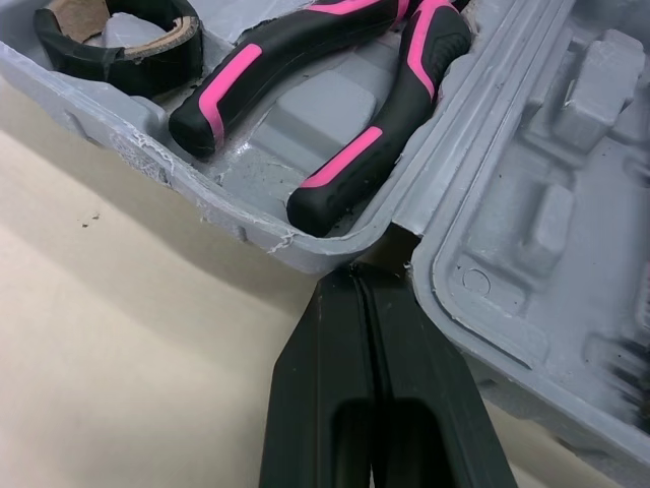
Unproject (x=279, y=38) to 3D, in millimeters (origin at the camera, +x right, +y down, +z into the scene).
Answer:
(-12, -57, 111)

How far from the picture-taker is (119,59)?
9.7 centimetres

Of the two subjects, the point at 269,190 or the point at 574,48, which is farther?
the point at 574,48

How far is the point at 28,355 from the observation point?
86 millimetres

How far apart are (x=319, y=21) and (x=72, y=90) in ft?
0.230

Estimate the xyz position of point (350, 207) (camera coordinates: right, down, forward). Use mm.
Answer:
(7, -8, 98)

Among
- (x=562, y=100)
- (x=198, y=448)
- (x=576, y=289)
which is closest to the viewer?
(x=198, y=448)

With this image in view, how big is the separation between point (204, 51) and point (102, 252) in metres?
0.064

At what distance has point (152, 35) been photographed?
0.373 feet

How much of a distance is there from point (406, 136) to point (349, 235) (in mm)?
38

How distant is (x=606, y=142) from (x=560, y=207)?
46mm

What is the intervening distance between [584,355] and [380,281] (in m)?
0.057

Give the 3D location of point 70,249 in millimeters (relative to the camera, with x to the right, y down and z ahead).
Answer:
(-63, 2, 98)

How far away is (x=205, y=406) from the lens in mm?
86

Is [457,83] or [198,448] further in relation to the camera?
[457,83]

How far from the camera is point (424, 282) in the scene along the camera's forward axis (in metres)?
0.082

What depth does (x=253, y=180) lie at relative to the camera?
0.345 feet

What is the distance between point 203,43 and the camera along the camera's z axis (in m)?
0.115

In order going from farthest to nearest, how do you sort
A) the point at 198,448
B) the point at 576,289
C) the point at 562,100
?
1. the point at 562,100
2. the point at 576,289
3. the point at 198,448

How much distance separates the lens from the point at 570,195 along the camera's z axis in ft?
0.369

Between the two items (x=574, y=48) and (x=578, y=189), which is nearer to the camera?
(x=578, y=189)

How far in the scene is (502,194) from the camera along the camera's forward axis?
0.113m

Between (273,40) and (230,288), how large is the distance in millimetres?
69
